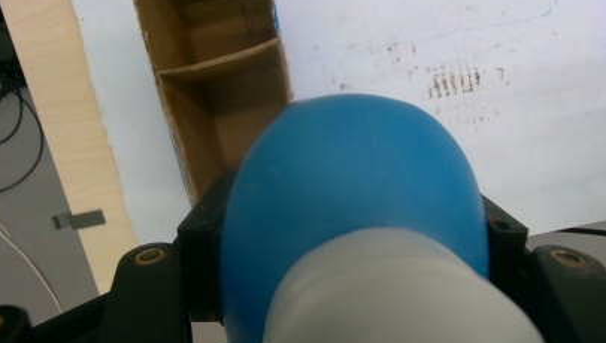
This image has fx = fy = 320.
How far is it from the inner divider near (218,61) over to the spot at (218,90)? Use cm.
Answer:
roughly 16.6 cm
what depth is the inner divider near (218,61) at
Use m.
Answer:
roughly 0.247 m
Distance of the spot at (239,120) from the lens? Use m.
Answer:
roughly 0.415 m
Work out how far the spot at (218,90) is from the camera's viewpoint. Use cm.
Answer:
roughly 40.6 cm
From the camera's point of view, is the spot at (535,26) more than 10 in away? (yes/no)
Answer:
yes
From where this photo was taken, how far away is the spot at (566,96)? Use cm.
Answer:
roughly 44.1 cm
